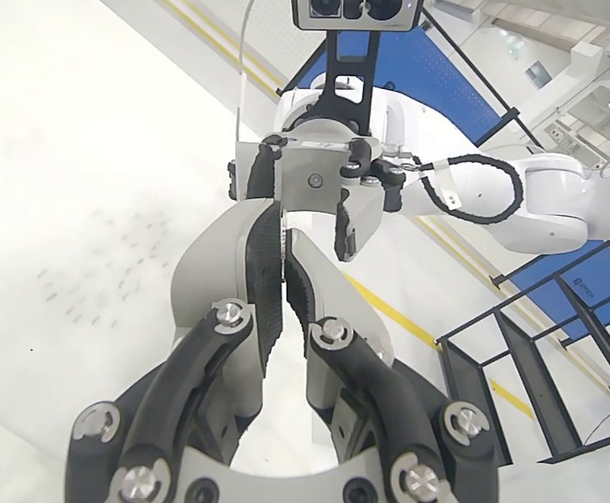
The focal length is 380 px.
- what is distance of pixel column 27, row 142 to the camera
- Around 0.29 m.
- In this picture, how far from the camera is pixel column 68, row 171?
- Around 0.30 m.
- Estimate the camera's range to pixel column 36, row 224.
- Around 0.26 m.
- I'm trying to tell which is farther from the camera, pixel column 409, row 241 or pixel column 604, row 53.
- Pixel column 604, row 53.
- Could you figure out which of pixel column 500, row 138 and pixel column 548, row 35 is farther away?
- Pixel column 548, row 35.
